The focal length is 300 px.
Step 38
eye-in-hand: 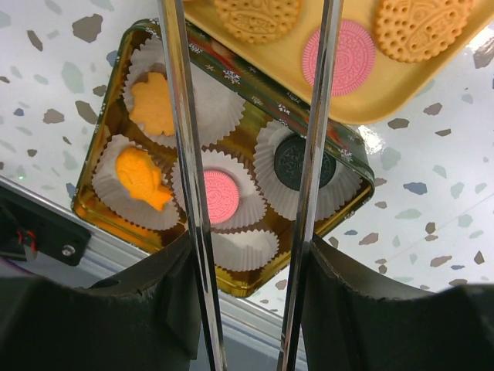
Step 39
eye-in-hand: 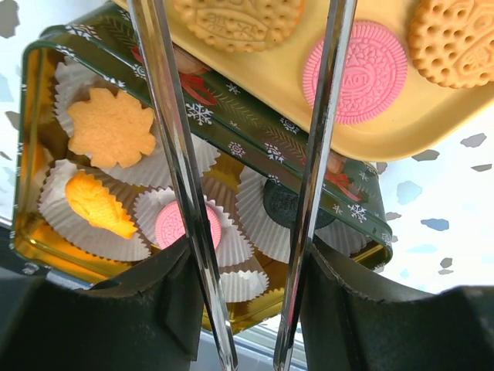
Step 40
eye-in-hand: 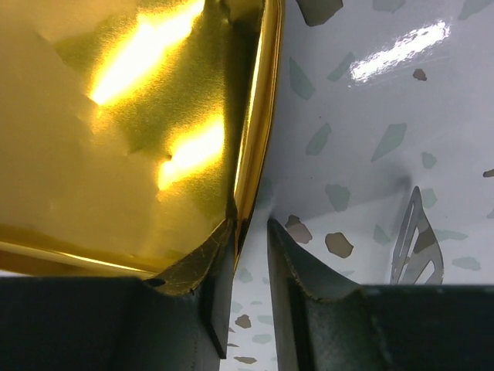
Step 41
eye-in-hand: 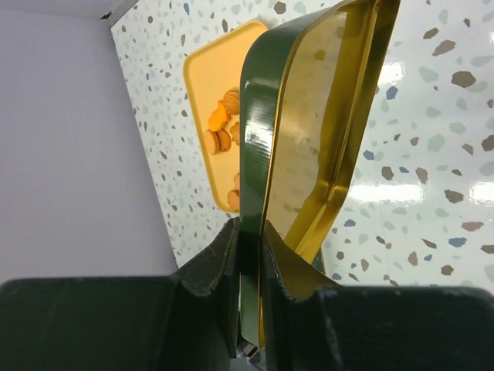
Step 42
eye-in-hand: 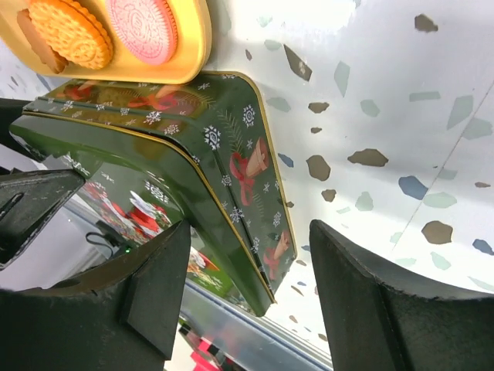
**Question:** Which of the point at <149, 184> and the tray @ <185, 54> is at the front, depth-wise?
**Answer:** point at <149, 184>

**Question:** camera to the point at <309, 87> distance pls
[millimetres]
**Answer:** 141

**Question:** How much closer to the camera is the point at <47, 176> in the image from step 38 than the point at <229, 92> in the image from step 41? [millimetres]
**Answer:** 205

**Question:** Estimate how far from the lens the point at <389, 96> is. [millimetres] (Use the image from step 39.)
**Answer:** 133

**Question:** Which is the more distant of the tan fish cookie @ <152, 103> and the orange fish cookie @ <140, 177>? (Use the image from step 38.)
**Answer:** orange fish cookie

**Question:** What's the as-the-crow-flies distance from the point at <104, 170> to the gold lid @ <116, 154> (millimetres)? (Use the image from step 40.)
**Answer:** 13

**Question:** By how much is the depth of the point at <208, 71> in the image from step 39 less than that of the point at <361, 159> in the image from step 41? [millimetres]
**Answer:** 274

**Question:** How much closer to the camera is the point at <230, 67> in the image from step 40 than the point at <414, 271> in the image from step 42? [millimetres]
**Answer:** 89

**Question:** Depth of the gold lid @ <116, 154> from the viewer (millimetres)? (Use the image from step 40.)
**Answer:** 131

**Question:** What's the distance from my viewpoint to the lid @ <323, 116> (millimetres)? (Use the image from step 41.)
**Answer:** 201

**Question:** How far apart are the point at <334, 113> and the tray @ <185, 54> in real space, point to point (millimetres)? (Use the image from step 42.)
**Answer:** 85

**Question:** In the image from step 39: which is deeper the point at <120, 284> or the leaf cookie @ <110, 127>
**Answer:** leaf cookie @ <110, 127>

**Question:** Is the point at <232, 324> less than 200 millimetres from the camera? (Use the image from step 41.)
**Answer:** yep

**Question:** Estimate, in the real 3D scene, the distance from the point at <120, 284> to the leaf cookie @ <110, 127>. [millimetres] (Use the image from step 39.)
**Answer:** 107

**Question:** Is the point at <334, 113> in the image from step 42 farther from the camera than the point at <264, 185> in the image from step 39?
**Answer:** nope

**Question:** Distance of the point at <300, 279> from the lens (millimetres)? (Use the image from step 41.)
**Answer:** 77

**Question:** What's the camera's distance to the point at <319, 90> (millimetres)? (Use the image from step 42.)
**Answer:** 139

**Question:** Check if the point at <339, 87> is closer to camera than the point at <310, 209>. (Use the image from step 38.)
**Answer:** nope

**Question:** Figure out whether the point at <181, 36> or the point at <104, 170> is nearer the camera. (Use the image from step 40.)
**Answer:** point at <181, 36>

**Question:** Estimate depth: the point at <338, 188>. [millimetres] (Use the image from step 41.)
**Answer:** 273

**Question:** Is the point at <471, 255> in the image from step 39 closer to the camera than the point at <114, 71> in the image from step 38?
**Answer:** nope

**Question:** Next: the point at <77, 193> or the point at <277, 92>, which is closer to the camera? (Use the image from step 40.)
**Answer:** point at <277, 92>

